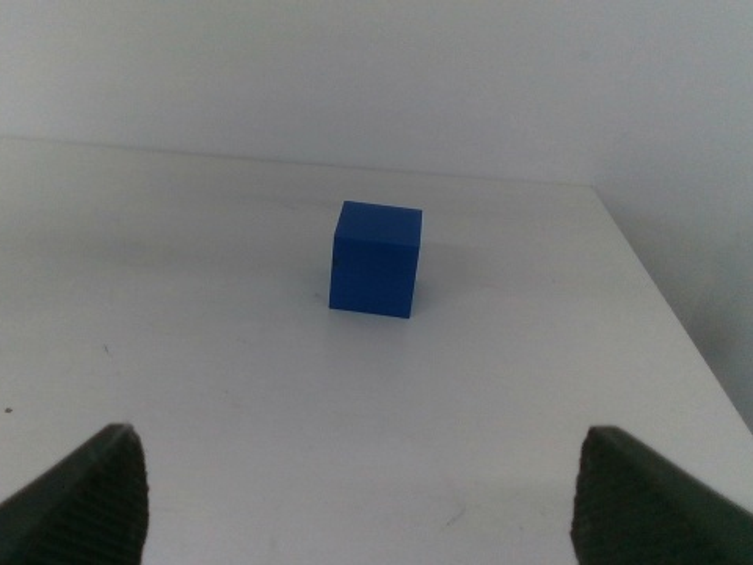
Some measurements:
TCP lateral offset to the blue cube @ (x=375, y=259): 2.0 cm right
the blue cube @ (x=375, y=259) forward separation from the gripper tips along the gripper's pointing direction: 30.0 cm
